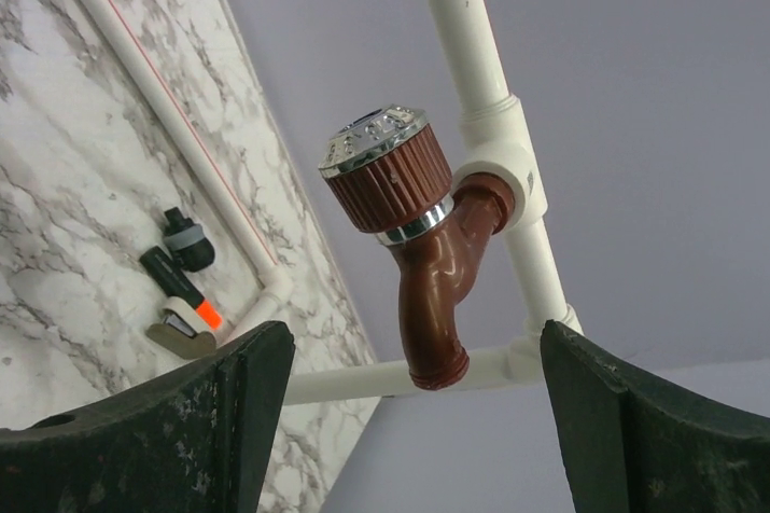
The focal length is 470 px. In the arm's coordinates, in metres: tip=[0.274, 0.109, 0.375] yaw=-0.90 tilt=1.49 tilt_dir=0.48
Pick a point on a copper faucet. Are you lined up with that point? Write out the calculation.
Copper faucet: at (383, 167)
Spot straight below the gripper: (412, 320)
Offset right in the picture ~ -0.035 m
Offset up in the picture ~ 0.033 m
Picture right, in the arm's axes = (cos(yaw), sin(yaw)) = (cos(-0.90), sin(-0.90)) = (0.622, -0.783)
Picture up, in the arm's axes = (-sin(yaw), cos(yaw)) = (0.783, 0.622)
Move = offset right * picture right + offset up * picture up = -0.035 * (0.622, -0.783) + 0.033 * (0.783, 0.622) = (0.004, 0.048) m
Goal = tip + move = (0.274, 0.109) + (0.004, 0.048) = (0.278, 0.157) m
Length of the move = sqrt(0.004**2 + 0.048**2) = 0.048 m
Lined up (within 0.02 m)? 0.048 >= 0.02, so no
